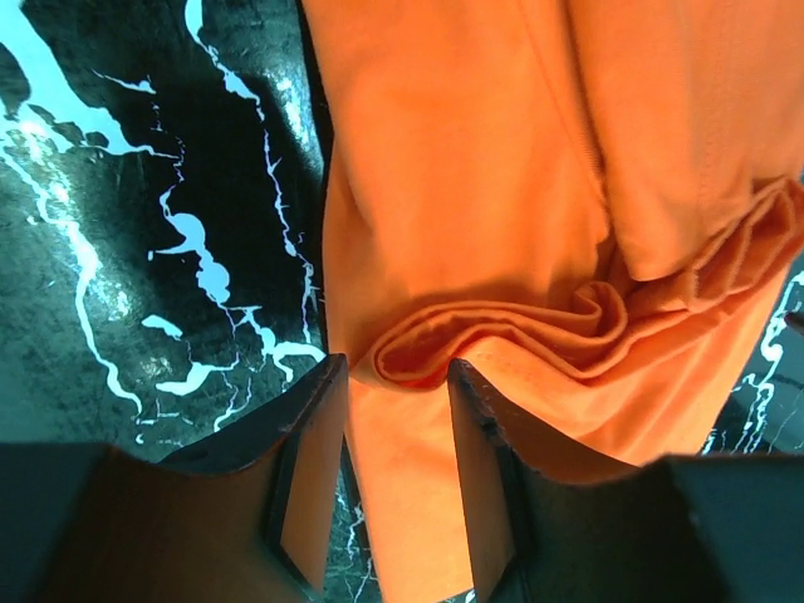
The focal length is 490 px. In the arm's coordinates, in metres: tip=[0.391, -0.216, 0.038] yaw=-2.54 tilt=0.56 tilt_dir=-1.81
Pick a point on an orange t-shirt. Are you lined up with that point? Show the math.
Orange t-shirt: at (565, 195)
Where the gripper would land: (389, 359)
Error right in the image ≈ 0.064 m
Error up in the image ≈ 0.044 m
Image right, in the arm's axes = (cos(yaw), sin(yaw)) = (cos(-2.54), sin(-2.54)) = (-0.824, -0.566)
Image up, in the arm's axes = (-sin(yaw), cos(yaw)) = (0.566, -0.824)
Move = error right * image right + error up * image up = 0.064 * (-0.824, -0.566) + 0.044 * (0.566, -0.824) = (-0.028, -0.072) m
Target = tip + move = (0.391, -0.216) + (-0.028, -0.072) = (0.363, -0.288) m
Distance to move = sqrt((-0.028)^2 + (-0.072)^2) = 0.077 m
Lined up (within 0.02 m)? 0.077 >= 0.02, so no
